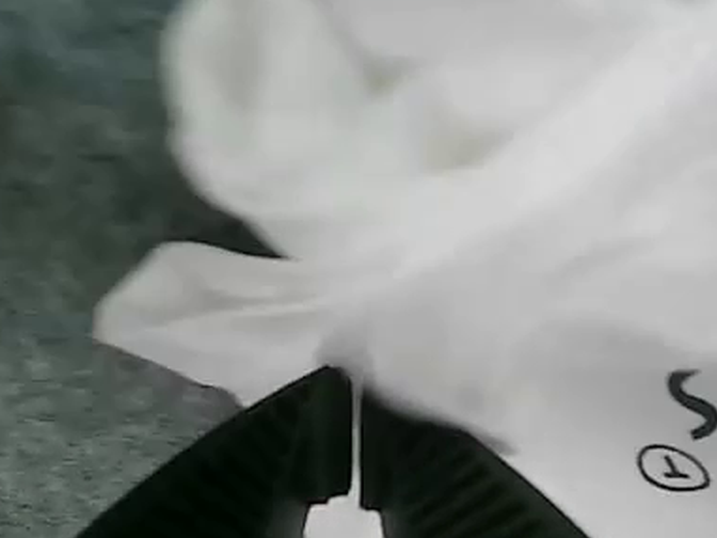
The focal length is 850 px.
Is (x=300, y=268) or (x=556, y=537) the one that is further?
(x=300, y=268)

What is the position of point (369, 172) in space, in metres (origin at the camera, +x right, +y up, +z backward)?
(0.002, 0.015, -0.133)

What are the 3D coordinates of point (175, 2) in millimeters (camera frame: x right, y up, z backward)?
(-27, 40, -128)

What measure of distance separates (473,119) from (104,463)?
12.3 cm

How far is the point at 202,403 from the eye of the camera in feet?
0.60

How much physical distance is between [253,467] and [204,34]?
0.213ft

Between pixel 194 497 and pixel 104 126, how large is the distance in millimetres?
69

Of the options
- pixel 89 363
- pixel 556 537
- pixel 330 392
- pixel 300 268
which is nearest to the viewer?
pixel 556 537

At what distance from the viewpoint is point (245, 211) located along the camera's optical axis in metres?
0.14

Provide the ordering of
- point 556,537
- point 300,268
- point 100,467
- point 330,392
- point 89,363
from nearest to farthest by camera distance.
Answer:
point 556,537, point 330,392, point 300,268, point 89,363, point 100,467

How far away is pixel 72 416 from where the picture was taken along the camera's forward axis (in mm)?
189

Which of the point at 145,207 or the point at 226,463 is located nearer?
the point at 226,463

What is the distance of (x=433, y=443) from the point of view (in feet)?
0.37

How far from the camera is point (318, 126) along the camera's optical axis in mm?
131

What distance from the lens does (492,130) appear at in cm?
12.6

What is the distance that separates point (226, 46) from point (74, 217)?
0.157 ft

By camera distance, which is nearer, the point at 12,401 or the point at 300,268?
the point at 300,268

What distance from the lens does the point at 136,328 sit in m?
0.17

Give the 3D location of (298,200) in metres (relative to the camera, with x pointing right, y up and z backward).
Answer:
(-0.010, 0.011, -0.138)

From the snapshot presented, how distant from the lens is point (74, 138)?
0.14m

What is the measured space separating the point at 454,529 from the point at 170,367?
9.2 centimetres

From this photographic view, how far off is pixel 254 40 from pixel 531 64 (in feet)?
0.13

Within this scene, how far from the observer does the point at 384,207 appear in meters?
0.14
